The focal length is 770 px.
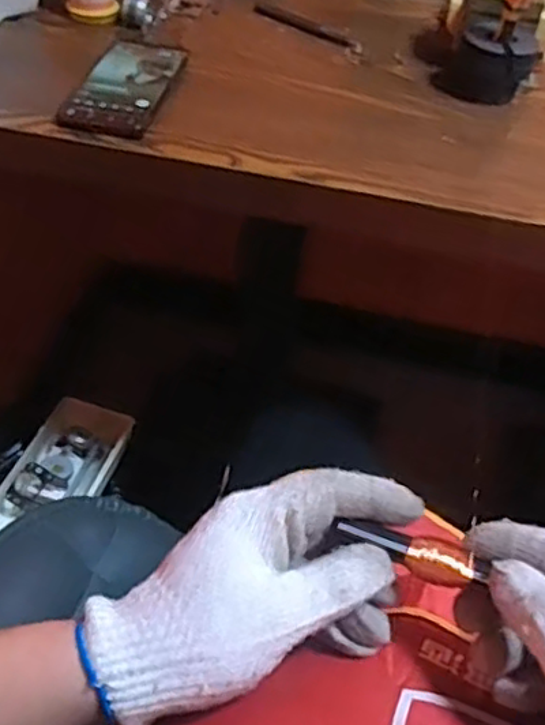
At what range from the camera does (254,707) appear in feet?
1.123

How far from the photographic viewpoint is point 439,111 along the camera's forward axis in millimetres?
708

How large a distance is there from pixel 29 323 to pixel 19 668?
0.920 m

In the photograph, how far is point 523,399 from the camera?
4.125 feet

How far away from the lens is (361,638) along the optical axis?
371 mm

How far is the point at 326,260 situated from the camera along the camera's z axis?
46.99 inches

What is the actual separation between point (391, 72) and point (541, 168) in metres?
0.174

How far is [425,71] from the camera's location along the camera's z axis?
74.8 cm

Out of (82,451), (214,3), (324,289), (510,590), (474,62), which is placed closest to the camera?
(510,590)

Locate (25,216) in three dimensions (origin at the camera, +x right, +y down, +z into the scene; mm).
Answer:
(-351, -207, 1090)

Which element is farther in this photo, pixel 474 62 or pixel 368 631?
pixel 474 62

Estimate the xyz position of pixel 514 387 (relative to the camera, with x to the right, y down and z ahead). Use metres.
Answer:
(0.387, 0.041, 1.261)

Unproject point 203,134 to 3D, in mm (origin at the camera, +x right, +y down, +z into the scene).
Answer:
(-56, -184, 630)

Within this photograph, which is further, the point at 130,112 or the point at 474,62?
the point at 474,62

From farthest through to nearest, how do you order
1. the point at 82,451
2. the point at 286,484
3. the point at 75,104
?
1. the point at 82,451
2. the point at 75,104
3. the point at 286,484

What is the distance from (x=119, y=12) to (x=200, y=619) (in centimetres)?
64.2

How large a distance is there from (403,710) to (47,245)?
3.124 feet

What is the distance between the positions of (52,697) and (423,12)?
2.586 ft

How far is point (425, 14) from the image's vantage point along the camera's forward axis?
852mm

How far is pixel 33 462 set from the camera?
901mm

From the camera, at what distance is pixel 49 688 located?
325 mm

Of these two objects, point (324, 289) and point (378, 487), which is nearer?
point (378, 487)

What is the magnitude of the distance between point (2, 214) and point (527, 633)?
93.0 cm
